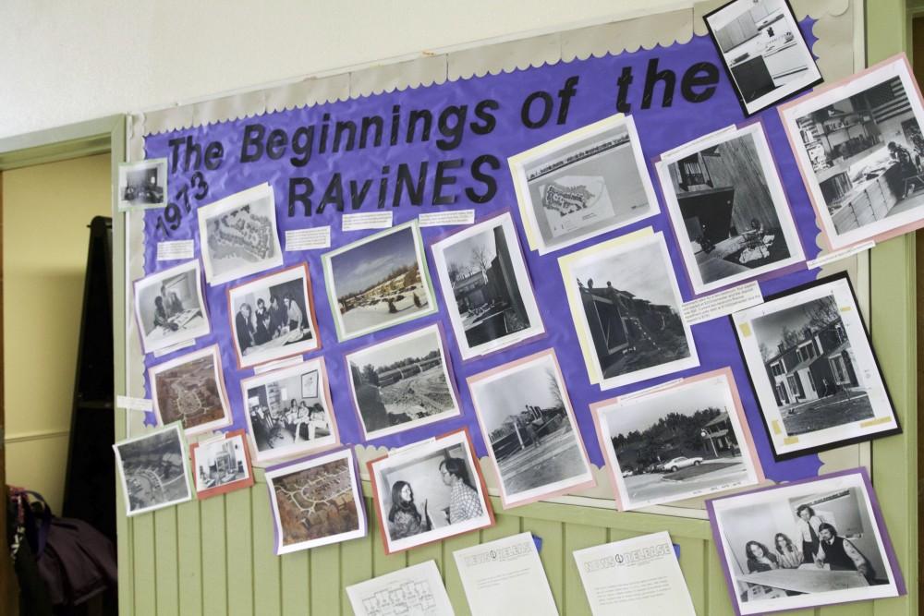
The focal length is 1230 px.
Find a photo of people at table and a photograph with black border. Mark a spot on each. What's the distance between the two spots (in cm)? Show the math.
Photo of people at table: at (803, 546), depth ≈ 209.6 cm
Photograph with black border: at (814, 368), depth ≈ 208.7 cm
Offset in the image plane ≈ 30.2 cm
Depth offset = 209.6 − 208.7 = 0.9 cm
Total distance = √(offset in the image plane² + depth offset²) = √(30.2² + 0.9²) = 30.2 cm
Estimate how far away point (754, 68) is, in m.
2.13
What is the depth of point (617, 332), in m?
2.26
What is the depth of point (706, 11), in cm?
217.7
